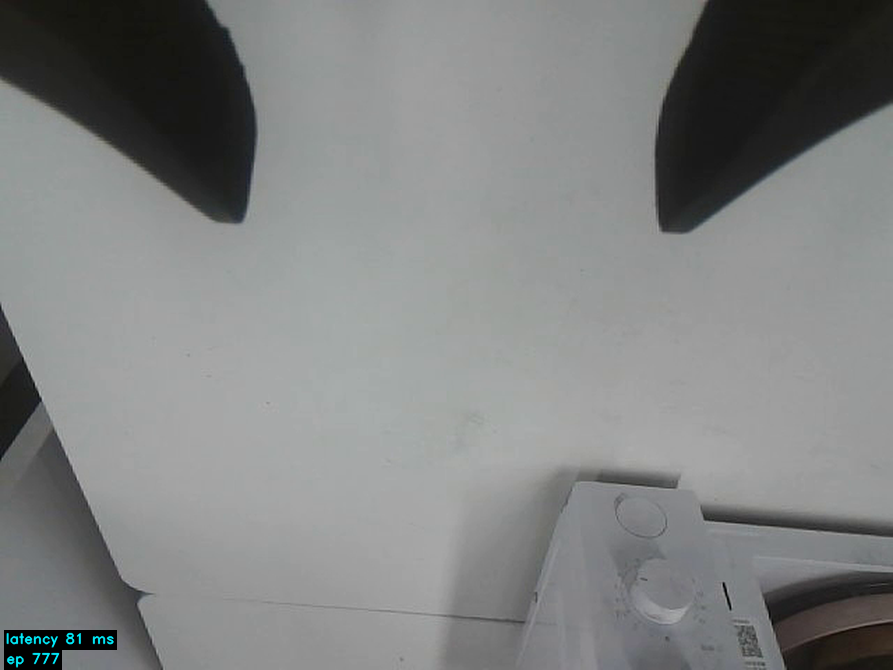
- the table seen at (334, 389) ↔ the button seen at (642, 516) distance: 9 inches.
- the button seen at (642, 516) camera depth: 20 inches.
